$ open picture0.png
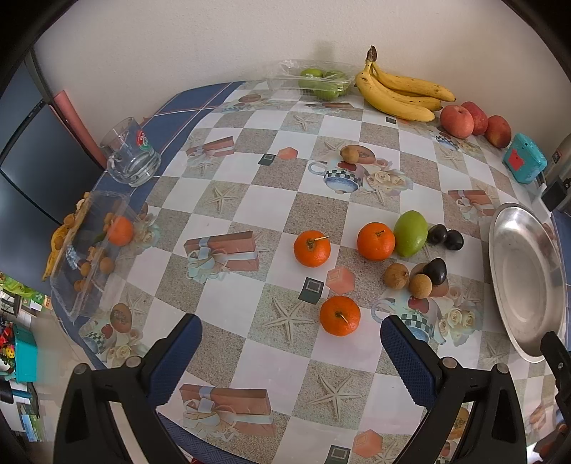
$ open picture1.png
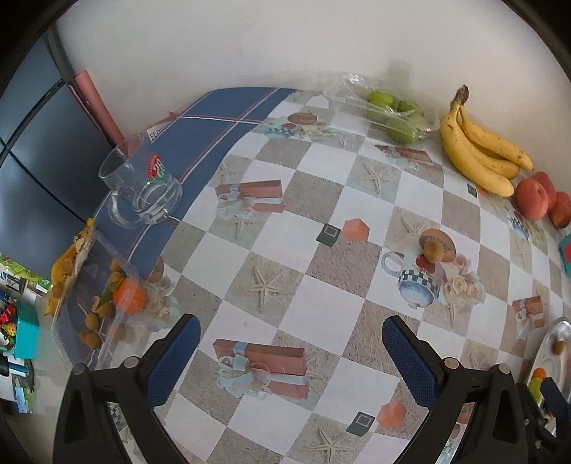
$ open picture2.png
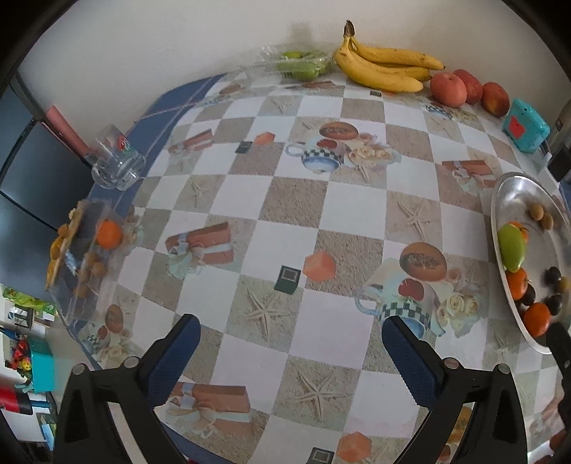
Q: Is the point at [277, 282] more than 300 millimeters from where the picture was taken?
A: no
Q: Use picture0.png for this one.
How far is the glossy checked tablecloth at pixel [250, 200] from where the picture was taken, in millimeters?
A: Approximately 275 millimeters.
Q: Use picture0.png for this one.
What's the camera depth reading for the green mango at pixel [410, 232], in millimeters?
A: It's roughly 198 millimeters from the lens.
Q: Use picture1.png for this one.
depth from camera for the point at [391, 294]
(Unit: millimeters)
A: It's about 203 millimeters away.
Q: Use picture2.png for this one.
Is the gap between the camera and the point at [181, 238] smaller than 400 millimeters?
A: yes
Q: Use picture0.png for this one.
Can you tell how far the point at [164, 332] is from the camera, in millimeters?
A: The camera is 214 millimeters from the point at [164, 332].
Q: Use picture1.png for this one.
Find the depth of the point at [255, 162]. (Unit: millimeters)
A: Maybe 289 millimeters.
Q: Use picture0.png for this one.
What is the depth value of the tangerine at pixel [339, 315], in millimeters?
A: Its depth is about 178 millimeters.
